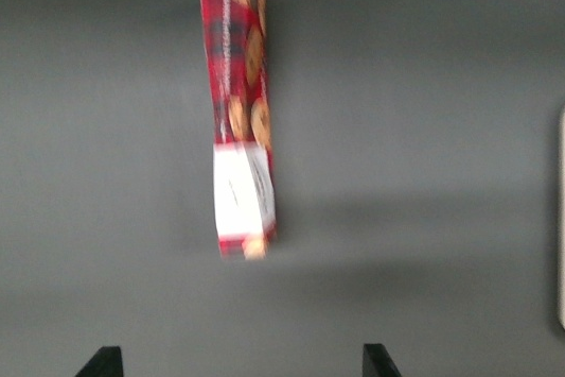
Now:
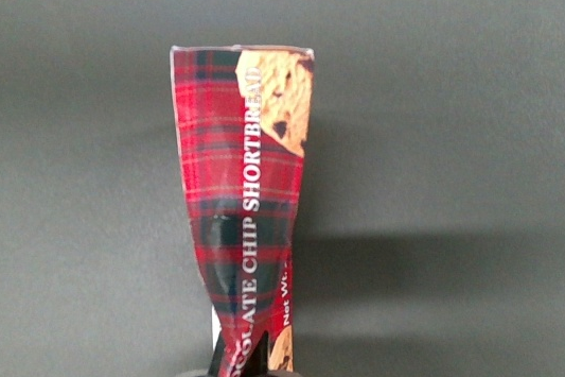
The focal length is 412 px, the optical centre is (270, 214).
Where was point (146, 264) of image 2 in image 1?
[195, 80]
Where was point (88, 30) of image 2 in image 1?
out of view
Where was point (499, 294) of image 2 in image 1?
[370, 89]
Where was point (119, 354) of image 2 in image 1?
[184, 126]
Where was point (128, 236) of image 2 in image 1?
[186, 65]
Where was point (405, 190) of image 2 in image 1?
[324, 37]
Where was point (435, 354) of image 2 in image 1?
[338, 120]
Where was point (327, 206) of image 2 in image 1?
[284, 46]
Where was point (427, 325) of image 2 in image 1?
[334, 106]
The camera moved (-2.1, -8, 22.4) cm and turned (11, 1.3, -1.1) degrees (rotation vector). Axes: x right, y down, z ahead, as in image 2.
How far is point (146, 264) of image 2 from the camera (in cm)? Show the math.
In image 1: (195, 80)
Lens distortion: small
Corrected for the turn = (195, 80) rotated by (-11, -1.3, 1.1) degrees = (190, 161)
Disparity in y = 161 - 264 = -103 px
Pixels from centre = 161 - 214 = -53 px
Depth = (focal length × move down - pixels from centre × move ahead) / disparity = (412 × (-8) - (-53) × 22.4) / (-103) = (-3296 - (-1187.2)) / (-103) = -2108.8 / (-103) = 20.5 cm
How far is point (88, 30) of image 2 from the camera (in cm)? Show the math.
In image 1: out of view, so can't triangulate
Depth ≈ 20.8 cm
